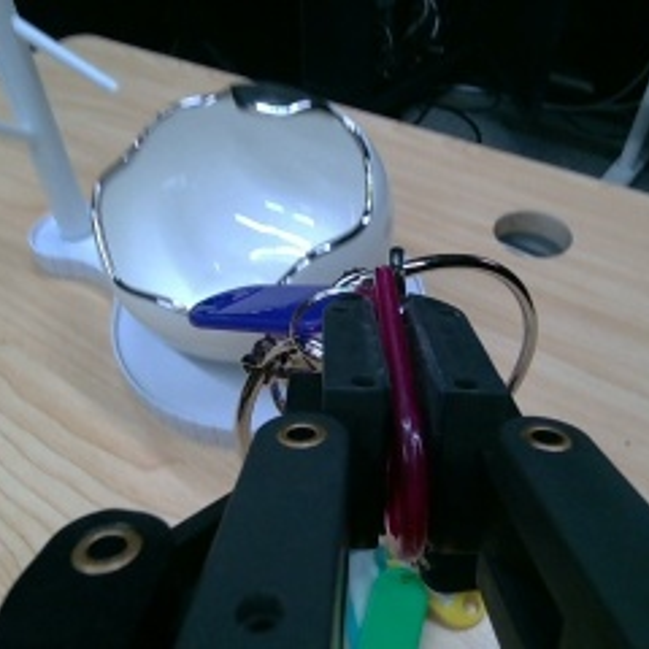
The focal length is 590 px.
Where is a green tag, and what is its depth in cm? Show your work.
Pixel: (393, 615)
Opposite edges: (369, 604), (422, 617)
Apparent size = √((422 − 369)² + (617 − 604)²) = 55 px
True size ≈ 1.9 cm
Distance = focal length × true size ÷ apparent size = 590 × 1.9 ÷ 55 = 20.4 cm
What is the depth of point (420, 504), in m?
0.080
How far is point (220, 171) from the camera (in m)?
0.321
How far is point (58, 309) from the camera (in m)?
0.340
